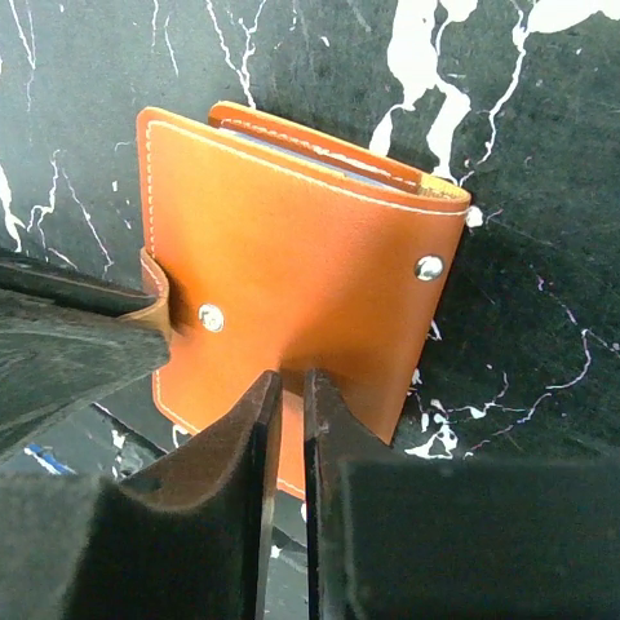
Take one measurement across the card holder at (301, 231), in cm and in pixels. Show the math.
True size ≈ 8.1 cm
Edge pixels: (142, 257), (420, 352)
Size in the image = √((420 - 142)² + (352 - 257)²) = 294 px
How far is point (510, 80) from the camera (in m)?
0.107
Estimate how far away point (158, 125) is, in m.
0.134
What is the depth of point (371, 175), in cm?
12.9
